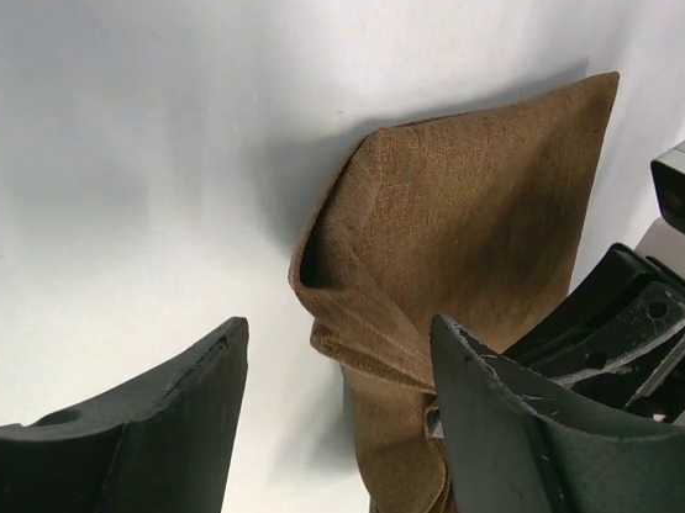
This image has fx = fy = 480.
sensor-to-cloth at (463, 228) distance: 25.3 centimetres.
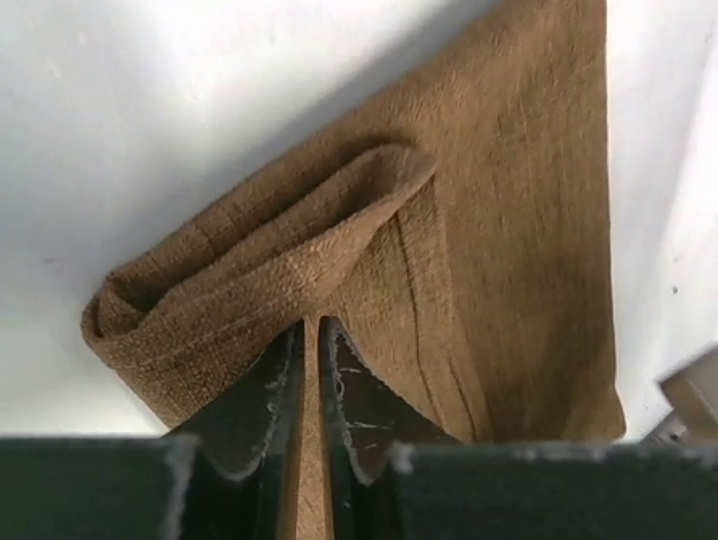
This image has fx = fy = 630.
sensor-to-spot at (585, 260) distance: 22.3 centimetres.
